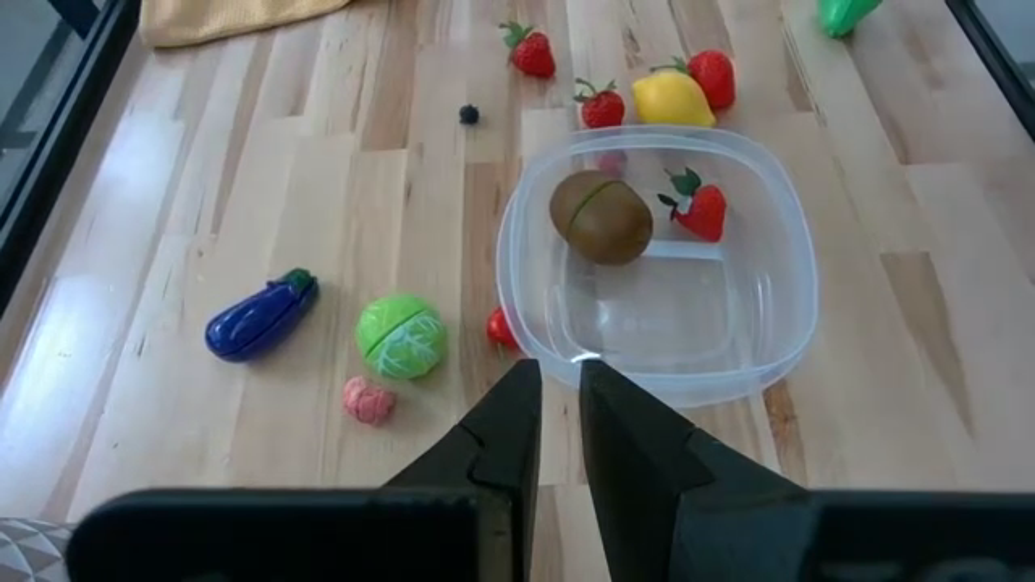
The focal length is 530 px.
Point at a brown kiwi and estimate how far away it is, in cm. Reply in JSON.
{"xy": [602, 219], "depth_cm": 31.4}
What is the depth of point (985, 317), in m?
0.307
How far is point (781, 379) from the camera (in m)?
0.300
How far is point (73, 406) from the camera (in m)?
0.321
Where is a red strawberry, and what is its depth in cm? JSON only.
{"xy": [697, 206], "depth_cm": 32.8}
